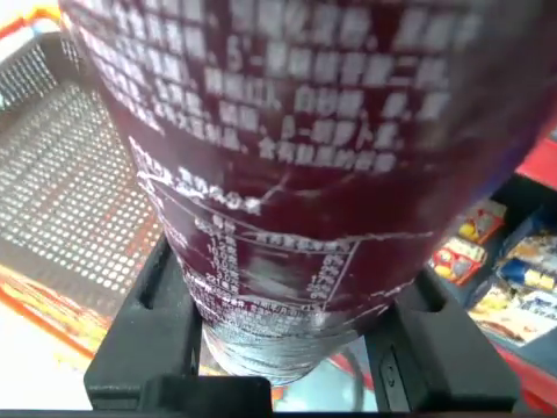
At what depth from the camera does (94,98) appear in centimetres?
57.4

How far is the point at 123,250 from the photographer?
0.458 metres

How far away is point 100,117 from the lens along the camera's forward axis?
0.558 meters

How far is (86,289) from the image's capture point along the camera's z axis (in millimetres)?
382

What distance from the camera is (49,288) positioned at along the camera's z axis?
374 mm
